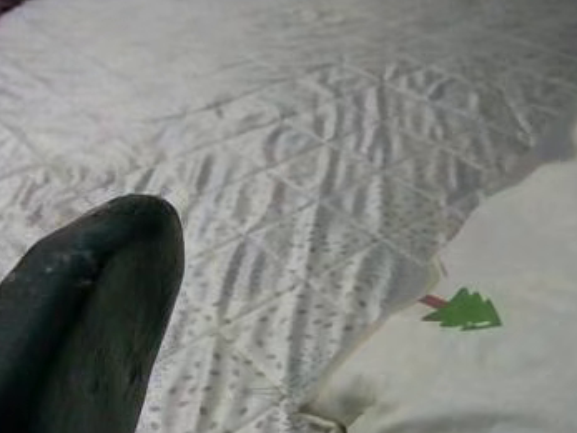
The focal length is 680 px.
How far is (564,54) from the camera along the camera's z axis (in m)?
1.057

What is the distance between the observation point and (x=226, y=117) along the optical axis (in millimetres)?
948

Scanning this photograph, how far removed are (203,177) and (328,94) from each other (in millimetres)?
262

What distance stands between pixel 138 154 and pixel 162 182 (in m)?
0.077

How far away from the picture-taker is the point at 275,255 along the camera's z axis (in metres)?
0.704

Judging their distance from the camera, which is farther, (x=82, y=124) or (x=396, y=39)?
(x=396, y=39)

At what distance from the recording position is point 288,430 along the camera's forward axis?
1.753 ft

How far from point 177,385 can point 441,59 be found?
0.717m

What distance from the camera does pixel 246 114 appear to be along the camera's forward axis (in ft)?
3.130

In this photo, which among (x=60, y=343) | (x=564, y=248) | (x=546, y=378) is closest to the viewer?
(x=60, y=343)

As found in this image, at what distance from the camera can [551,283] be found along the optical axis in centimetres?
42.3

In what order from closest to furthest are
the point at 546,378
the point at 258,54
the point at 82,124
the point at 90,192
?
the point at 546,378, the point at 90,192, the point at 82,124, the point at 258,54

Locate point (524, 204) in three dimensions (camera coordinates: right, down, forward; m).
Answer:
(0.181, -0.009, 0.507)

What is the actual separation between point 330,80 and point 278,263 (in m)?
0.425

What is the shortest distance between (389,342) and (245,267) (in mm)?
283

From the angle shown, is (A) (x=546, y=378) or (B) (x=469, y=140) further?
(B) (x=469, y=140)

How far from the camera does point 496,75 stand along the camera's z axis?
3.314ft

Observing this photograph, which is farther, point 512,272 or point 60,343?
point 512,272

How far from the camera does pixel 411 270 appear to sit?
0.673 m

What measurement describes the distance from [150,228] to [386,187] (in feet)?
2.335

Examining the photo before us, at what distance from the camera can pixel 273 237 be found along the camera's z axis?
2.386 feet

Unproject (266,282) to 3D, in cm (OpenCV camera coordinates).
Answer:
(-2.1, 6.4, 67.2)

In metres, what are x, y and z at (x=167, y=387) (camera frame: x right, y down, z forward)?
(-0.100, 0.141, 0.577)
